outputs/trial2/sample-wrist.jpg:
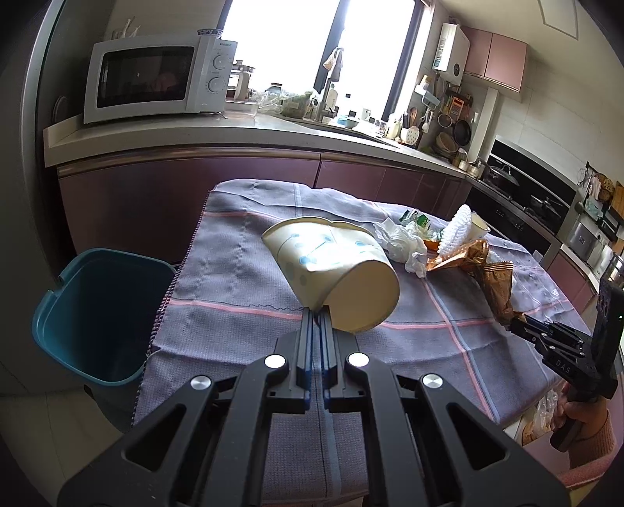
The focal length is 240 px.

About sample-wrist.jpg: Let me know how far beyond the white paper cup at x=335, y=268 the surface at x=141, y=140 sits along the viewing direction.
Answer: Around 23.7 cm deeper.
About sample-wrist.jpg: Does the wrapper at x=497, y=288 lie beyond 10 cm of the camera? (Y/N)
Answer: Y
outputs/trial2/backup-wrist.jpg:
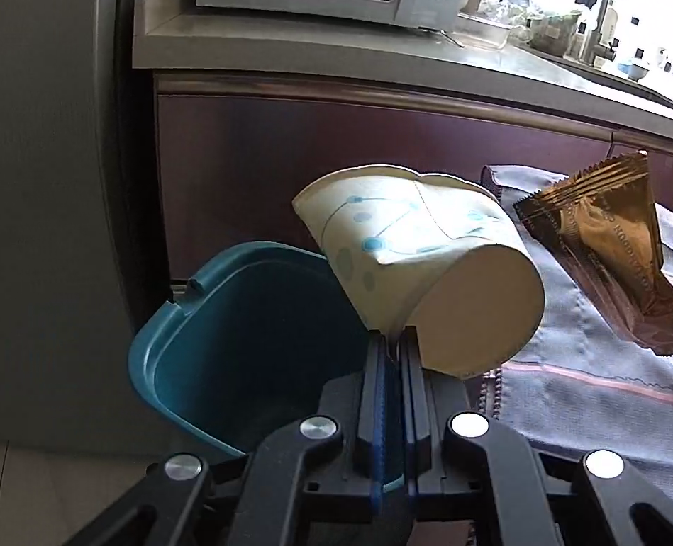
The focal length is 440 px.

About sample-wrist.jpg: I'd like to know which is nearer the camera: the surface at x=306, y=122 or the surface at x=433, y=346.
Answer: The surface at x=433, y=346 is in front.
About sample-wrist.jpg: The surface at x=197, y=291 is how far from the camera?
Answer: That's 19.1 cm.
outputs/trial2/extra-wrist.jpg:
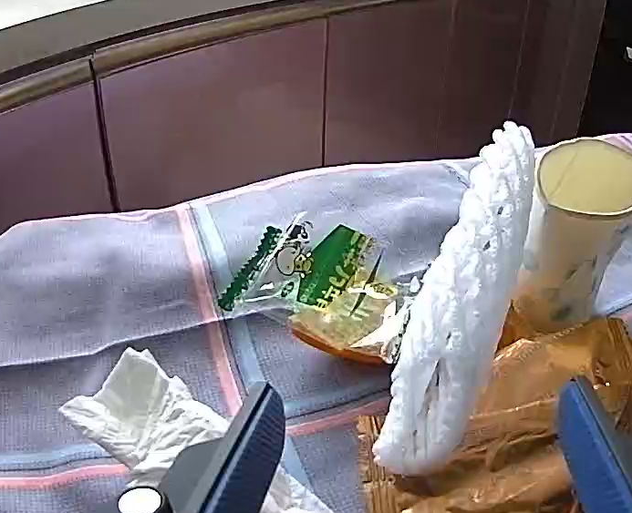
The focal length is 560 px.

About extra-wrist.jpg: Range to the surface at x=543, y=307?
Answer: Roughly 22.0 cm from the viewpoint.
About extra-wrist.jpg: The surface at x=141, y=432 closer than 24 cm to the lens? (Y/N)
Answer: Y
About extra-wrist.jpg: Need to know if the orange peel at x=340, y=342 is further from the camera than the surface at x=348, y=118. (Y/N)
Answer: N
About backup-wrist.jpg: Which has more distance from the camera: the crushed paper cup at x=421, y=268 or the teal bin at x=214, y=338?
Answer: That's the teal bin.
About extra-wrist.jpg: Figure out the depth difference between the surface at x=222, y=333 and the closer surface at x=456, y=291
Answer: It's 9.0 cm deeper.
